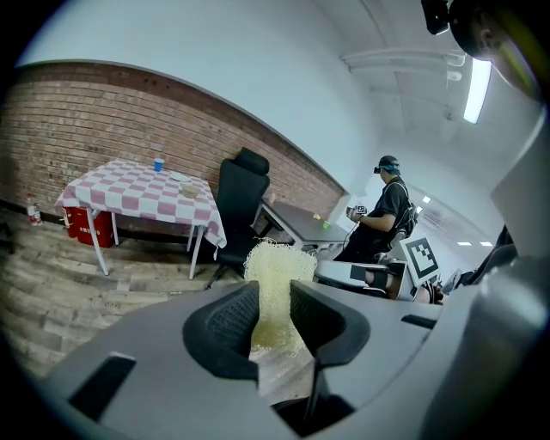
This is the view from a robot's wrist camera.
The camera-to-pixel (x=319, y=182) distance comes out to 2.03 m.
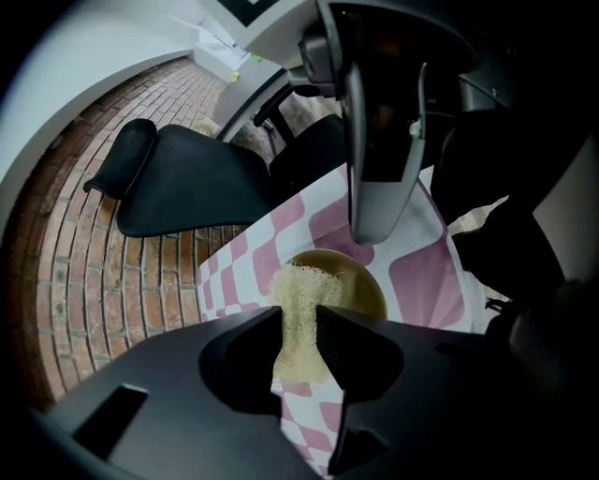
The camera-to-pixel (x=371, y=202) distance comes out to 0.07 m.
